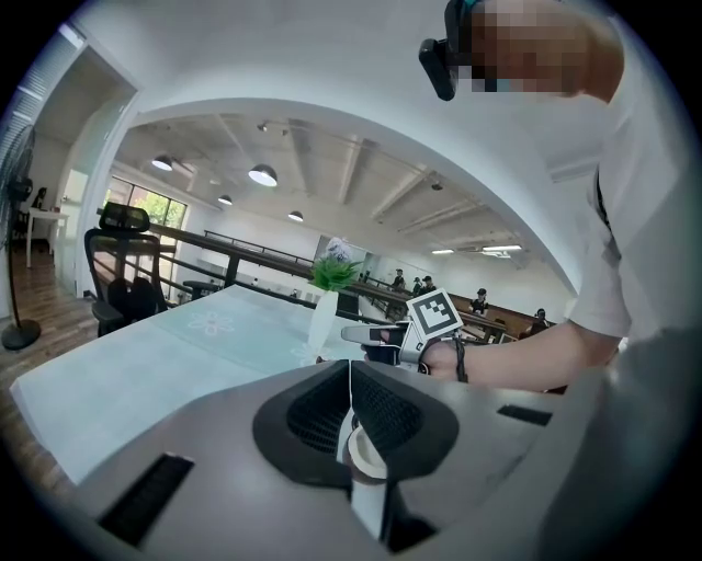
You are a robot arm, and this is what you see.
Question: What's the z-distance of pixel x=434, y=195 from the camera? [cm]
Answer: From the viewpoint of this photo, pixel x=434, y=195 is 362.8 centimeters away.

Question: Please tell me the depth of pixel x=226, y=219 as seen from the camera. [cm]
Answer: The distance from the camera to pixel x=226, y=219 is 487.8 centimeters.

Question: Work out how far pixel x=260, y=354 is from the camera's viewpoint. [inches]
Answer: From where the picture was taken, pixel x=260, y=354 is about 16.3 inches away.

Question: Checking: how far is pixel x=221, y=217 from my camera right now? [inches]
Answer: Pixel x=221, y=217 appears at a camera distance of 189.5 inches.

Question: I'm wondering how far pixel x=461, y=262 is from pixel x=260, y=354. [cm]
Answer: Taking depth into account, pixel x=260, y=354 and pixel x=461, y=262 are 658.7 centimeters apart.

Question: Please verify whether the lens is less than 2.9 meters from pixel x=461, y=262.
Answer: No

